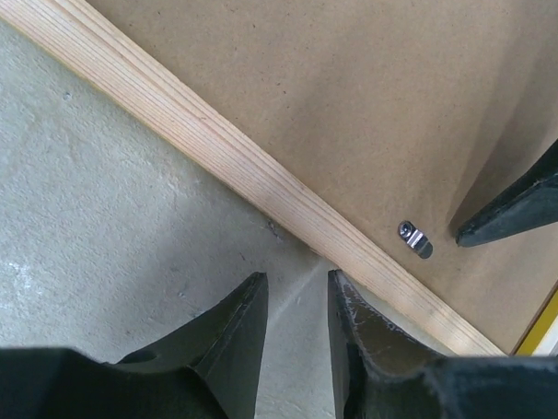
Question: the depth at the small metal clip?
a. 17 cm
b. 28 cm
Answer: a

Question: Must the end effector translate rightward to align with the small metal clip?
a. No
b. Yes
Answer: b

